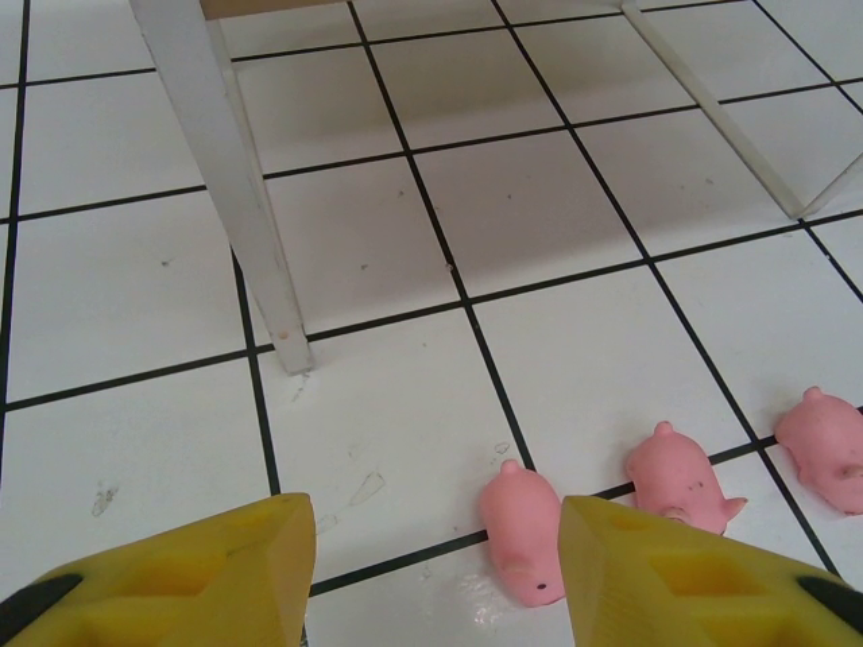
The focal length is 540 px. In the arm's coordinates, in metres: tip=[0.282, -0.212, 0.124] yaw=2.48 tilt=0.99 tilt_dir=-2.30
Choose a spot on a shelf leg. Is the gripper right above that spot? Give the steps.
Shelf leg: pixel (229, 202)
Going straight down, the gripper lands at: (402, 580)
Error right in the image ≈ -0.053 m
Error up in the image ≈ 0.079 m
Image right, in the arm's axes = (cos(yaw), sin(yaw)) = (cos(2.48), sin(2.48)) = (-0.789, 0.614)
Image up, in the arm's axes = (-sin(yaw), cos(yaw)) = (-0.614, -0.789)
Move = error right × image right + error up × image up = -0.053 × (-0.789, 0.614) + 0.079 × (-0.614, -0.789) = (-0.007, -0.095) m
Target = tip + move = (0.282, -0.212) + (-0.007, -0.095) = (0.275, -0.307) m
Length of the move = √((-0.007)² + (-0.095)²) = 0.095 m
Lined up (within 0.02 m)? 0.095 ≥ 0.02, so no
